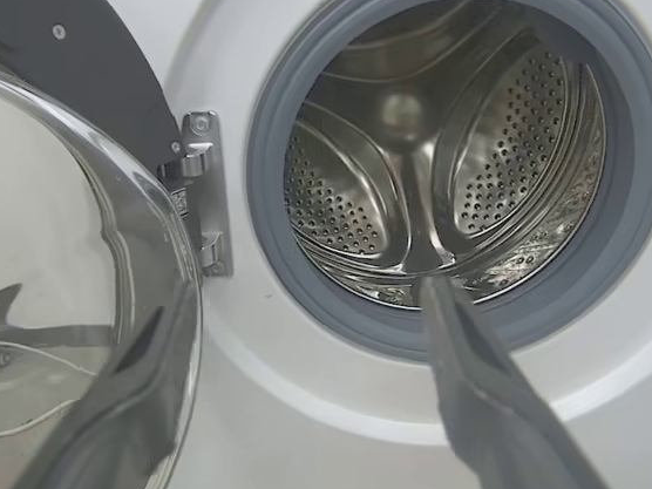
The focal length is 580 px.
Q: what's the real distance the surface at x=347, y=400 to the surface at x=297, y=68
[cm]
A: 30.6 cm
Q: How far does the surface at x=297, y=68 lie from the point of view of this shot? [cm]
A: 44.8 cm
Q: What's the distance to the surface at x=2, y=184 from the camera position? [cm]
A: 27.4 cm
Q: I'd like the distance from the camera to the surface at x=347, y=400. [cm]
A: 55.3 cm
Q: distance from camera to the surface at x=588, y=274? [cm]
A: 50.5 cm
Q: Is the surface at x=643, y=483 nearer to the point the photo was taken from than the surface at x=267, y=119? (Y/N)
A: N
